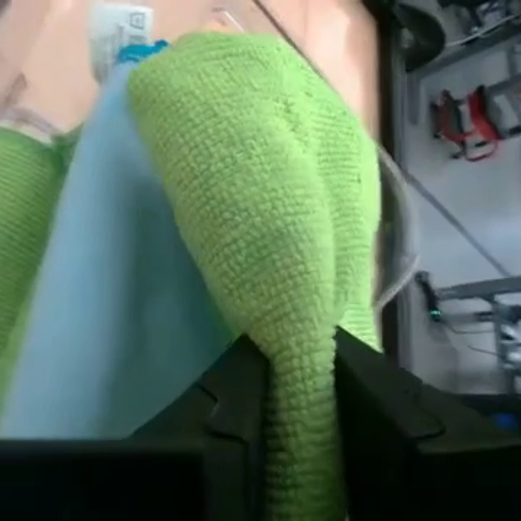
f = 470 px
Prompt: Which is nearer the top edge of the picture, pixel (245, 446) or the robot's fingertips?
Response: the robot's fingertips

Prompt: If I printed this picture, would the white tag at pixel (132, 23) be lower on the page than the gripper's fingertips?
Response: no

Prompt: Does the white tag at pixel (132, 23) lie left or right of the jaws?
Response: left

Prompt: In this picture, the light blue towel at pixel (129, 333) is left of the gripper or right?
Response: left

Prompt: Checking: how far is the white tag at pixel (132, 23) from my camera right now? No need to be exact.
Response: 6 inches

